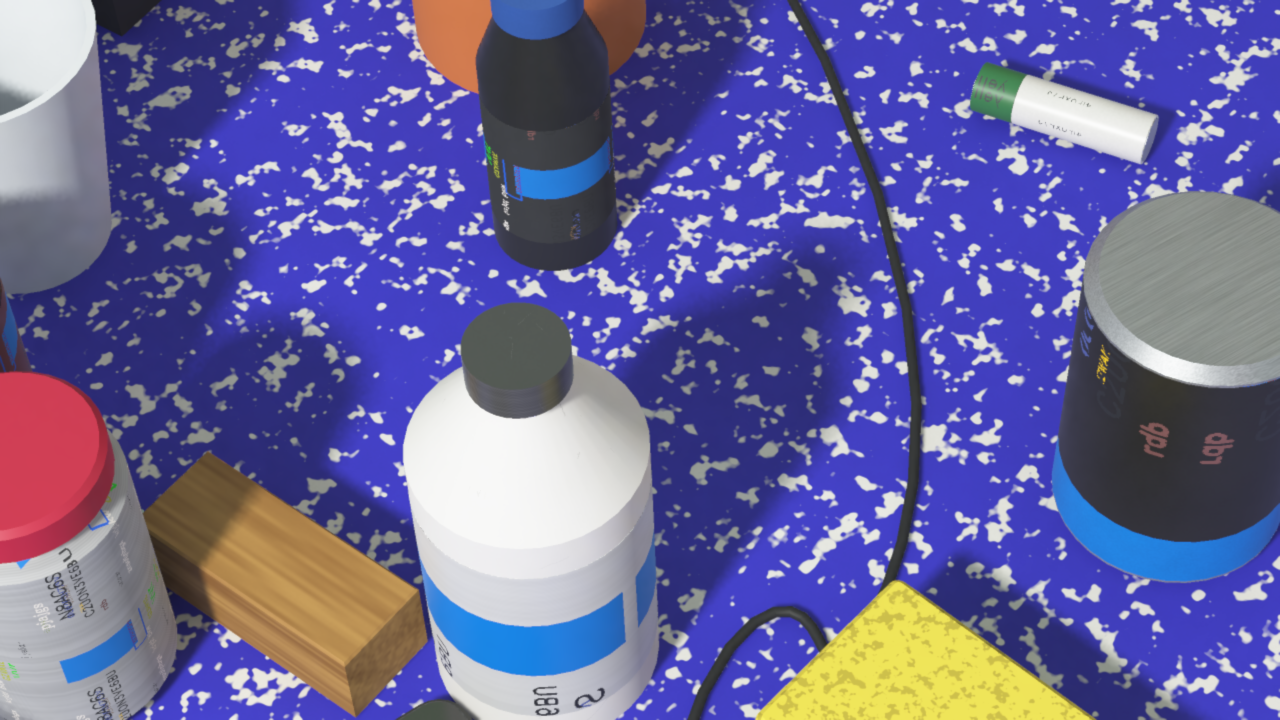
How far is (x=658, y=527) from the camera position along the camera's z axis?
0.865 meters

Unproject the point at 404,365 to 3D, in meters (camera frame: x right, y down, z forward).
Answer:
(-0.080, 0.002, 0.909)

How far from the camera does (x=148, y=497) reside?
87.9cm

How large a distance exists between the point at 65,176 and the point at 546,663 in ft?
0.815

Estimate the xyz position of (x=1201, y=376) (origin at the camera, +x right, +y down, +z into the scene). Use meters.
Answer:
(0.160, 0.005, 0.762)

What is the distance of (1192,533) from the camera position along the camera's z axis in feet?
2.690

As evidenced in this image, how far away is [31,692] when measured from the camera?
79.5cm

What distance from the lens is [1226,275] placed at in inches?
30.75

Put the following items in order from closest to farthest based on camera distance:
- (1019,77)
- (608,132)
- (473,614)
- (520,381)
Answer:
(520,381) → (473,614) → (608,132) → (1019,77)

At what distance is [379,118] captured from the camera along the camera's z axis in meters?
0.980

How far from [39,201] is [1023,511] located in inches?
13.43

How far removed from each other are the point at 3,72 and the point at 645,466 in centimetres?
31.7

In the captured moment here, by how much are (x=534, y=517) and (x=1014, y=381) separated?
0.750ft

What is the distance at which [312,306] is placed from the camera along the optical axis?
927 millimetres

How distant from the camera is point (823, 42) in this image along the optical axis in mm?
998

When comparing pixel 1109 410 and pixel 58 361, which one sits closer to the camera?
pixel 1109 410

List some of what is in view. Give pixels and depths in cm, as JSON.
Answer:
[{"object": "bottle", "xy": [547, 132], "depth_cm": 87.7}]

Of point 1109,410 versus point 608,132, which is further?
point 608,132
